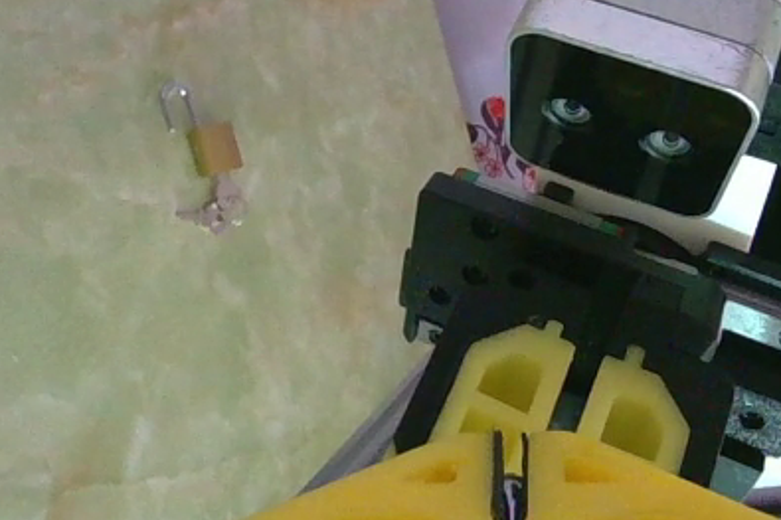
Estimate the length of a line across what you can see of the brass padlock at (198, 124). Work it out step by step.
True size ≈ 5.0 cm
Edges: (170, 83), (229, 170)
Size in the image = sqrt((229 - 170)^2 + (170 - 83)^2) = 105 px
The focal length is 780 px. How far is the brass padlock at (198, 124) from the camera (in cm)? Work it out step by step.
Distance = focal length * true size / size in the image = 780 * 5.0 / 105 = 37.1 cm
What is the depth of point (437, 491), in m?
0.074
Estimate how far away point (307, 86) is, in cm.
49.8
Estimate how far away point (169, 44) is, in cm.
38.1
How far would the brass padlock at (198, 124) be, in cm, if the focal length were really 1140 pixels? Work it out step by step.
Distance = focal length * true size / size in the image = 1140 * 5.0 / 105 = 54.3 cm
